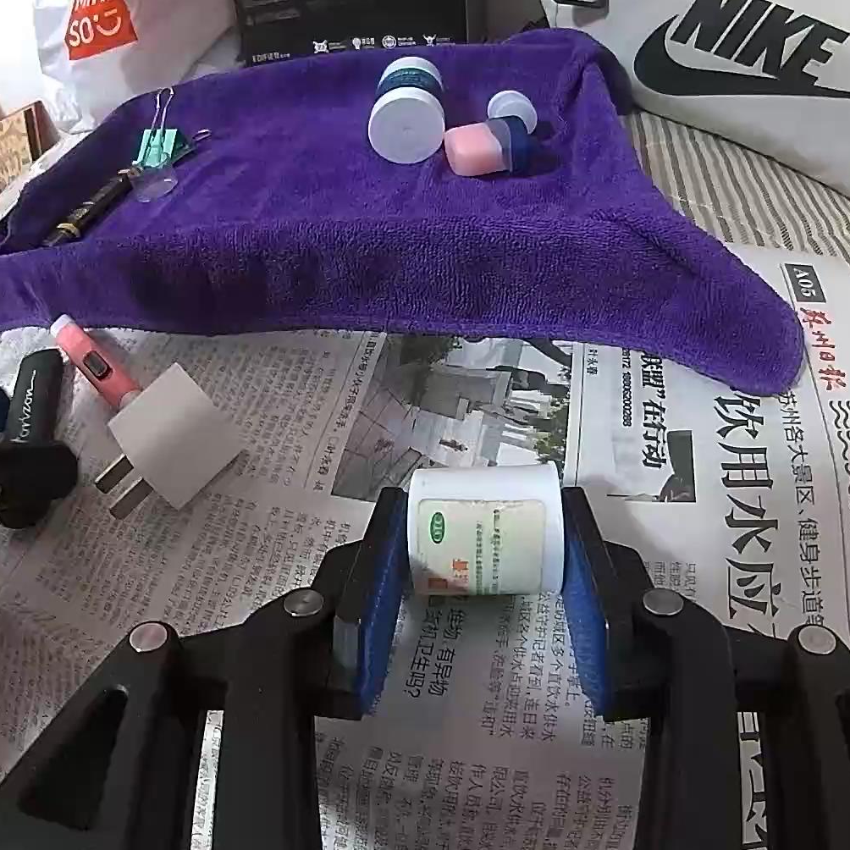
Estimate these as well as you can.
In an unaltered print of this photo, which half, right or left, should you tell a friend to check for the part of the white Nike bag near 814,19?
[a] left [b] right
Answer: [b] right
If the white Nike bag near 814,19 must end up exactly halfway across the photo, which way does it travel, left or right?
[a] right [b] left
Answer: [b] left
